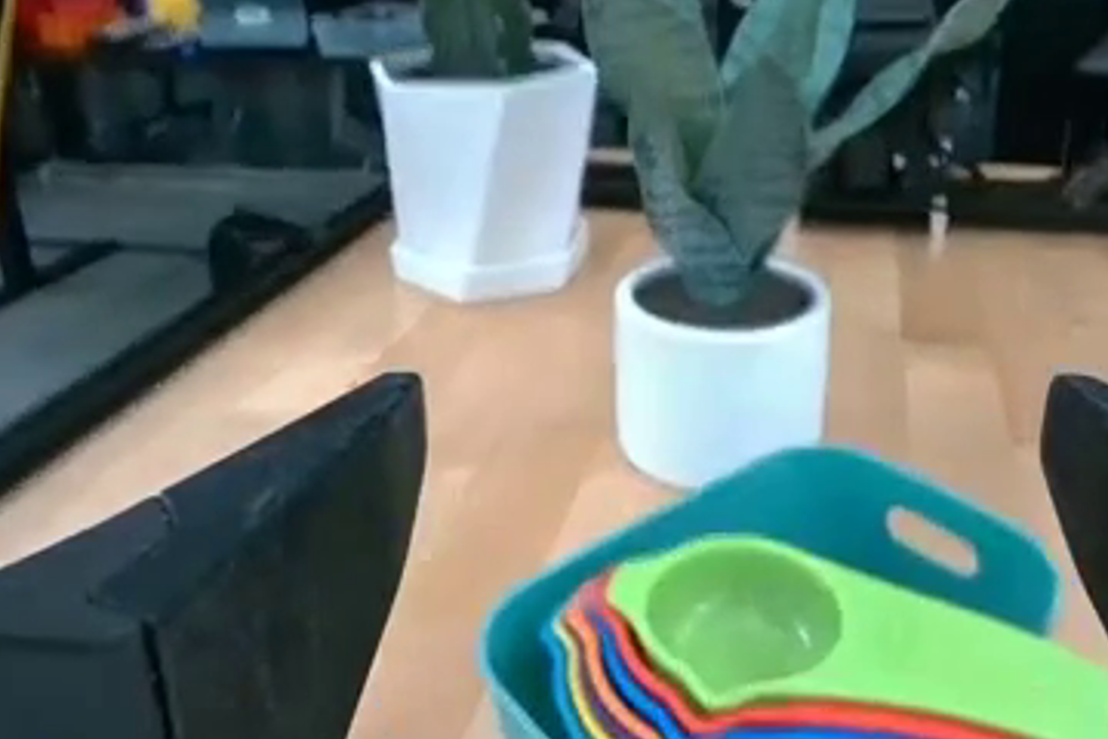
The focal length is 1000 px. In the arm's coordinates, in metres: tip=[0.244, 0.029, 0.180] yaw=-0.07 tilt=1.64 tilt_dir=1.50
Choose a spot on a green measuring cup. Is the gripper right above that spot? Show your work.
Green measuring cup: at (767, 626)
Spot straight below the gripper: below the picture
Error right in the picture ≈ 0.029 m
Error up in the picture ≈ 0.132 m
Picture right, in the arm's axes = (cos(yaw), sin(yaw)) = (cos(-0.07), sin(-0.07)) = (0.998, -0.070)
Picture up, in the arm's axes = (-sin(yaw), cos(yaw)) = (0.070, 0.998)
Move = error right * picture right + error up * picture up = 0.029 * (0.998, -0.070) + 0.132 * (0.070, 0.998) = (0.038, 0.130) m
New position = tip + move = (0.244, 0.029) + (0.038, 0.130) = (0.282, 0.159) m
Distance to move = sqrt(0.038^2 + 0.130^2) = 0.135 m
Lined up (within 0.02 m)? 0.135 >= 0.02, so no
